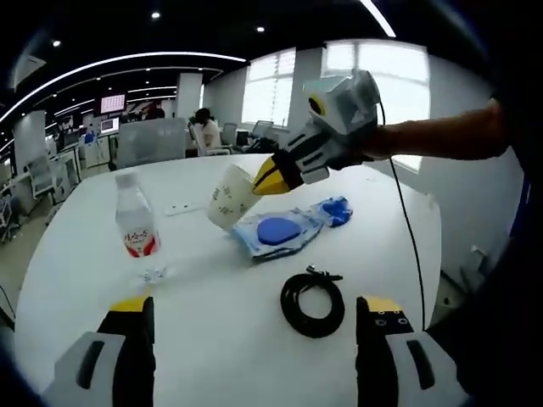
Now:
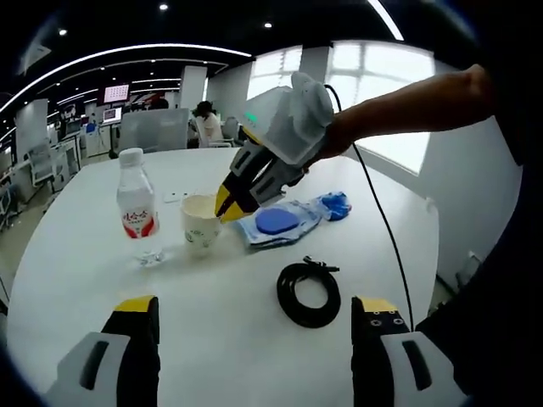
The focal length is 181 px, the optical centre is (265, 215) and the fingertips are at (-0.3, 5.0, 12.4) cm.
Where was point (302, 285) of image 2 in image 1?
[306, 295]
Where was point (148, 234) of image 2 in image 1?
[150, 252]
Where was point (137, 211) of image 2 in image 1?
[137, 231]
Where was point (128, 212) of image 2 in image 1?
[129, 232]
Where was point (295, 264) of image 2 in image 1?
[298, 275]
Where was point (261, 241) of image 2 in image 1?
[264, 252]
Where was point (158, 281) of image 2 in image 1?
[161, 295]
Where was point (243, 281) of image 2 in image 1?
[247, 293]
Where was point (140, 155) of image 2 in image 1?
[135, 175]
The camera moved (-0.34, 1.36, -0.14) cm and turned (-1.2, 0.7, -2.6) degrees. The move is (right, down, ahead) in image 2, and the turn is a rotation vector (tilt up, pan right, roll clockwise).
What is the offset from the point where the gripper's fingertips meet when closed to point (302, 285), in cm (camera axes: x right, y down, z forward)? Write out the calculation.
Match in image 1: (306, 295)
Lens distortion: small
Corrected for the turn = (306, 295) rotated by (1.2, -0.7, 2.6) degrees = (300, 292)
Parallax in y = 292 - 285 = 7 px, too small to triangulate
Depth ≈ 26.6 cm
Right of the camera ≈ 5.9 cm
Down from the camera ≈ 11.0 cm
From the fingertips = (right, down, depth) - fingertips = (5.9, 11.0, 26.6) - (-0.3, 5.0, 12.4) = (6.2, 6.0, 14.2) cm
Between the fingers? no
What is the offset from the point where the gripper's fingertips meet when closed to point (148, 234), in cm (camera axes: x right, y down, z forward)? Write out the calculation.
Match in image 1: (150, 252)
Lens distortion: too large to triangulate
Depth ≈ 21.9 cm
Right of the camera ≈ -16.7 cm
Down from the camera ≈ 2.7 cm
From the fingertips = (right, down, depth) - fingertips = (-16.7, 2.7, 21.9) - (-0.3, 5.0, 12.4) = (-16.4, -2.3, 9.5) cm
Between the fingers? no
